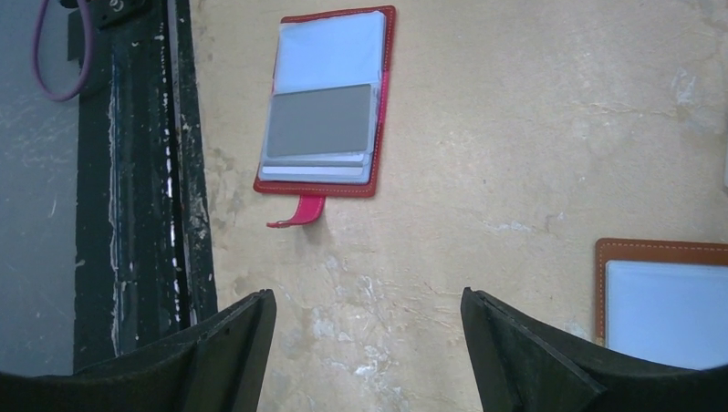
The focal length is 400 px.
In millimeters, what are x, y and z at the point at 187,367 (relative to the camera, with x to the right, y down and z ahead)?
(-35, 32, 79)

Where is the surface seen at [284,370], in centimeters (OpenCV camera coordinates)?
(-5.8, 12.0, 28.7)

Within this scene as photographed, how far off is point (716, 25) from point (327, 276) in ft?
0.986

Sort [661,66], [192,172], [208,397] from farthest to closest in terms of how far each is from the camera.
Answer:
1. [192,172]
2. [661,66]
3. [208,397]

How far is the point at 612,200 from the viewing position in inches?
9.38

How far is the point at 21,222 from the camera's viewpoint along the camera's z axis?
0.410 m

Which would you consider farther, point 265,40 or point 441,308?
point 265,40

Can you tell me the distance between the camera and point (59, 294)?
1.212 feet

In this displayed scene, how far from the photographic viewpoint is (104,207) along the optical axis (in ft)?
1.233

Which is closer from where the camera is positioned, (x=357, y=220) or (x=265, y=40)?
(x=357, y=220)

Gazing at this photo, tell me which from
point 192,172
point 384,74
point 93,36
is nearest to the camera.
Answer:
point 384,74

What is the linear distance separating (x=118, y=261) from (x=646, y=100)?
1.412ft

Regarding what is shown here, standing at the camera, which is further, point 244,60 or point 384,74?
point 244,60

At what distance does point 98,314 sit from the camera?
1.145 feet

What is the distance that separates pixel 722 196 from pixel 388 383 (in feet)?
0.753

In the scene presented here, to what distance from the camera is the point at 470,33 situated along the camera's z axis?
296 millimetres

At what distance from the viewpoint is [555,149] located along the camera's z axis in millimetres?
256

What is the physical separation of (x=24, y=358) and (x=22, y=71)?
328 millimetres

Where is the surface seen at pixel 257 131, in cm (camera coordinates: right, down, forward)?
(-9.1, -6.4, 34.4)

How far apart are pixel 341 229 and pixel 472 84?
143 millimetres

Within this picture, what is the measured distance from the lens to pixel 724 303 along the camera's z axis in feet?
0.654

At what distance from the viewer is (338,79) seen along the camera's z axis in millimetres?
316

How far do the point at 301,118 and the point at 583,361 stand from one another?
27.6 centimetres
